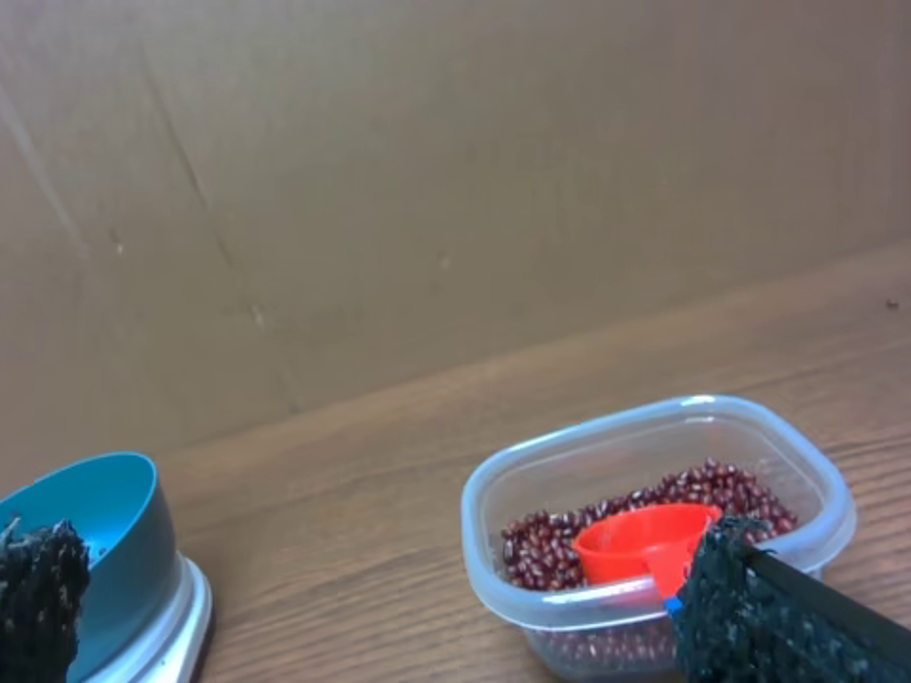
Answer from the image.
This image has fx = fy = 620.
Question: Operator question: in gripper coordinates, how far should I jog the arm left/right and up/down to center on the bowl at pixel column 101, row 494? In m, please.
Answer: Left: 0.211 meters and down: 0.213 meters.

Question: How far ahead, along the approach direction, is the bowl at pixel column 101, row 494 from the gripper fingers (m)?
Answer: Approximately 0.280 meters.

